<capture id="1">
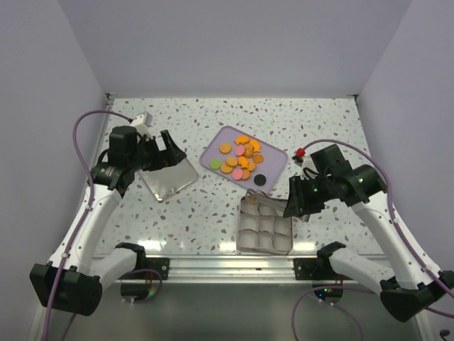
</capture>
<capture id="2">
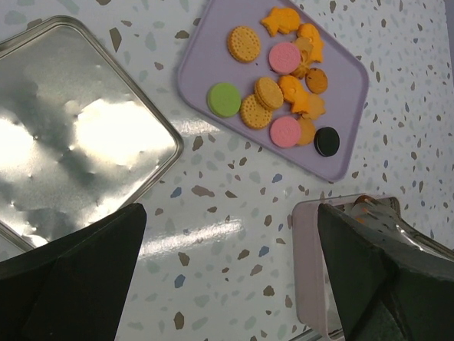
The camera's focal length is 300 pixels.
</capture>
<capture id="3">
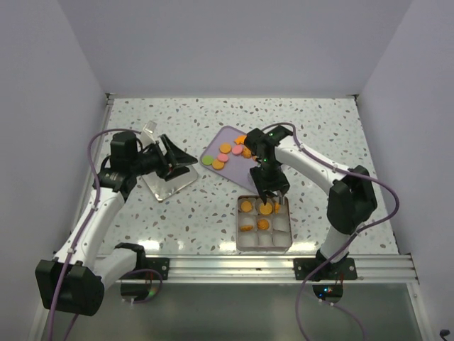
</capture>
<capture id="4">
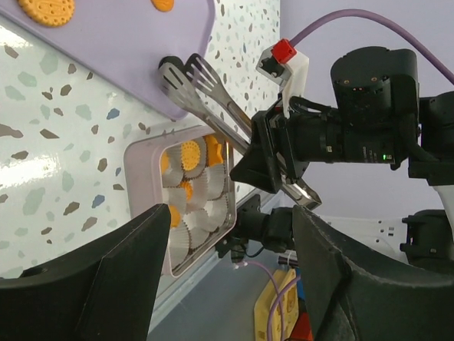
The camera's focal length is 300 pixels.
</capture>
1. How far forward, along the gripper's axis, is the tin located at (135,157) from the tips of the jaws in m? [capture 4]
0.16 metres
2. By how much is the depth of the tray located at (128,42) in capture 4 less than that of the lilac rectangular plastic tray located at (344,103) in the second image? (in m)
0.15 metres
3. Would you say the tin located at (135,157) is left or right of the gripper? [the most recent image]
left
